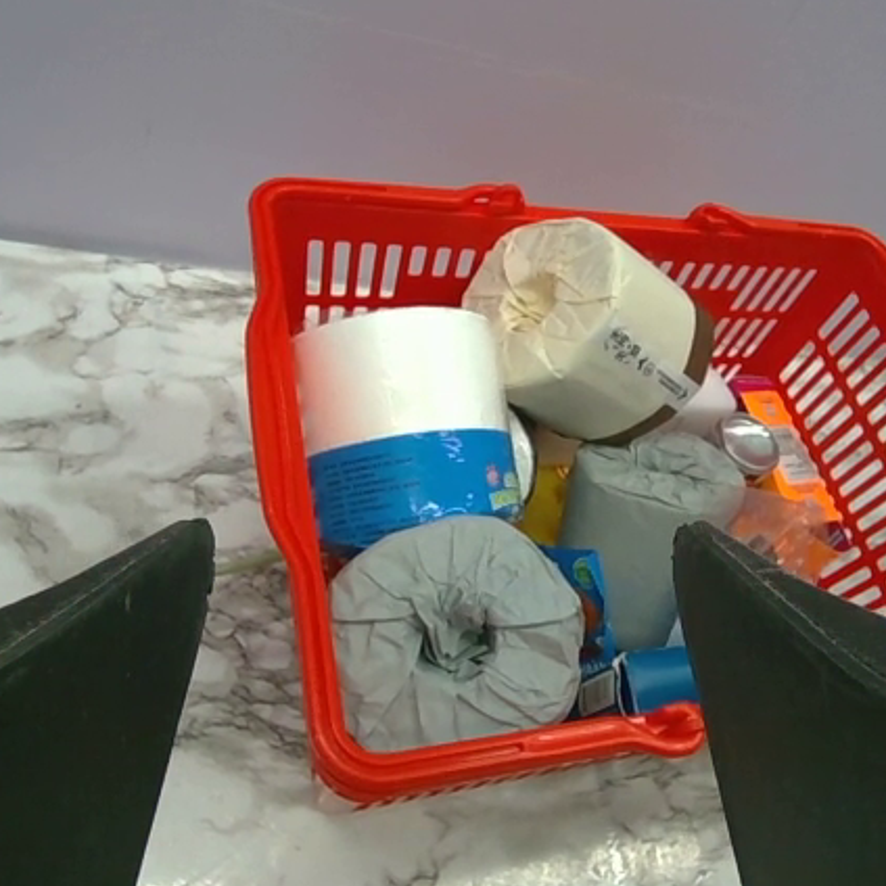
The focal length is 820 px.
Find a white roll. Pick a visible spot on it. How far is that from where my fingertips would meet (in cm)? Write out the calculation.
Where the fingertips would meet: pixel (440, 541), depth ~ 14.9 cm
White roll: pixel (592, 324), depth ~ 43.3 cm
Ahead = object depth - fingertip depth = 43.3 - 14.9 = 28.4 cm
Right of the fingertips ~ 6.8 cm
Down from the fingertips ~ -7.9 cm
Distance = sqrt(ahead**2 + right**2 + down**2) = sqrt(28.4**2 + 6.8**2 + (-7.9)**2) = 30.3 cm
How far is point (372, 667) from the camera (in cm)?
33.2
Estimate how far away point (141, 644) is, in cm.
11.9
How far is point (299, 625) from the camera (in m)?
0.307
